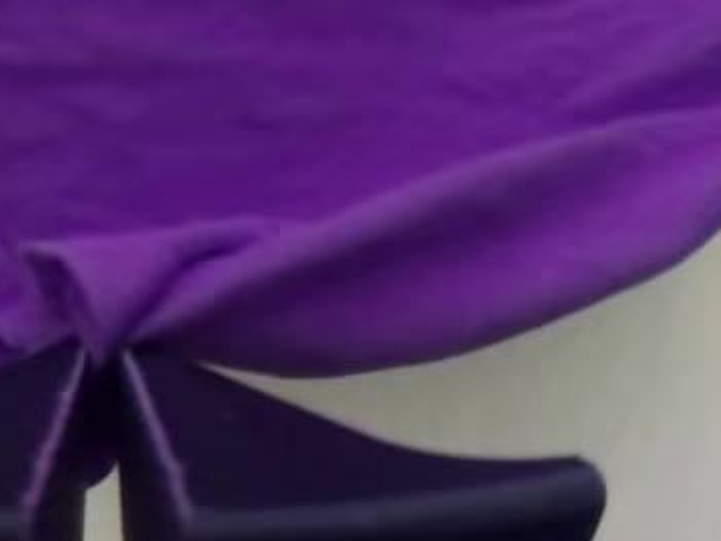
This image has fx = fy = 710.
- Estimate depth: the spot at [313, 174].
- 0.281 m
- Compute the depth of the spot at [497, 39] in camera coordinates.
- 0.328 m
- Need depth of the spot at [452, 537] from the camera.
- 0.048 m
- Estimate the real-world distance between the spot at [521, 135] and the spot at [307, 74].
- 0.106 m
- The spot at [491, 141] to the spot at [313, 174], how far?
- 0.087 m
- Give me the range from the camera to the spot at [307, 74].
- 0.287 m
- how far the spot at [452, 537] from the spot at [497, 39]
- 0.313 m
- distance camera the spot at [521, 135]
- 0.320 m
